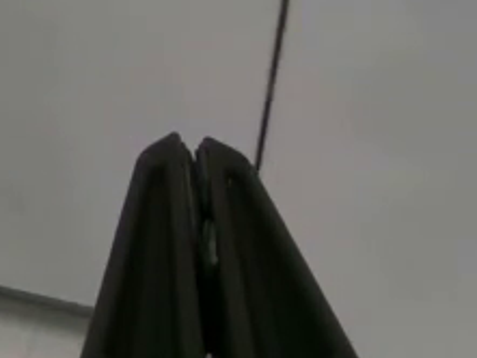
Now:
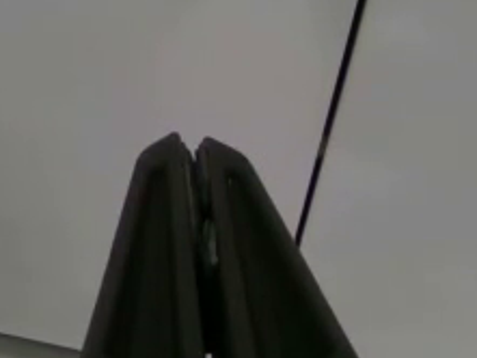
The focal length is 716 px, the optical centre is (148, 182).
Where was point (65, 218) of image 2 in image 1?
[43, 163]
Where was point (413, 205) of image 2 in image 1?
[354, 144]
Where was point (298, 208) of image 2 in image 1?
[252, 148]
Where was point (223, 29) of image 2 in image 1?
out of view
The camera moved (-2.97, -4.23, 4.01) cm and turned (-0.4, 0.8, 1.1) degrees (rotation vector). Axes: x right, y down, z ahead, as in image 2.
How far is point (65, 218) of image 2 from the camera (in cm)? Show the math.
Same point in image 1: (43, 163)
Lens distortion: small
Corrected for the turn = (43, 163) rotated by (0.4, -0.8, -1.1) degrees = (32, 160)
Disparity in y = 160 - 218 = -58 px
Pixels from centre = 160 - 182 = -22 px
Depth = (focal length * move down - pixels from centre * move ahead) / disparity = (716 * (-4.23) - (-22) * 4.01) / (-58) = (-3028.68 - (-88.22)) / (-58) = -2940.46 / (-58) = 50.7 cm
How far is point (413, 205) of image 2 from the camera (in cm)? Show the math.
Same point in image 1: (354, 144)
Lens distortion: small
Corrected for the turn = (354, 144) rotated by (0.4, -0.8, -1.1) degrees = (342, 135)
Disparity in x = 342 - 413 = -71 px
Pixels from centre = 342 - 148 = 194 px
Depth = (focal length * move right - pixels from centre * move ahead) / disparity = (716 * (-2.97) - 194 * 4.01) / (-71) = (-2126.52 - 777.94) / (-71) = -2904.46 / (-71) = 40.9 cm
